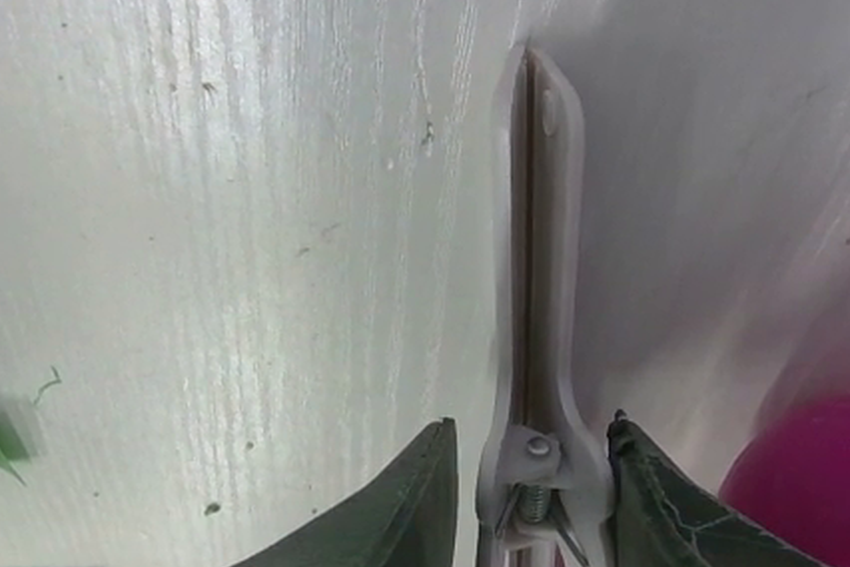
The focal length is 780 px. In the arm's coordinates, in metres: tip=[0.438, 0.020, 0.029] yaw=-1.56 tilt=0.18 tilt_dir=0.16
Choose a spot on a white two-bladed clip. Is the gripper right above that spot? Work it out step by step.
White two-bladed clip: at (545, 484)
Going straight down, the gripper lands at: (533, 436)
Gap right in the image ≈ 0.002 m
Gap up in the image ≈ 0.003 m
Image right, in the arm's axes = (cos(yaw), sin(yaw)) = (cos(-1.56), sin(-1.56)) = (0.011, -1.000)
Image up, in the arm's axes = (-sin(yaw), cos(yaw)) = (1.000, 0.011)
Move = gap right * image right + gap up * image up = 0.002 * (0.011, -1.000) + 0.003 * (1.000, 0.011) = (0.003, -0.002) m
Goal = tip + move = (0.438, 0.020) + (0.003, -0.002) = (0.441, 0.018) m
Distance to move = sqrt(0.003^2 + (-0.002)^2) = 0.004 m
Lined up (within 0.02 m)? 0.004 < 0.02, so yes
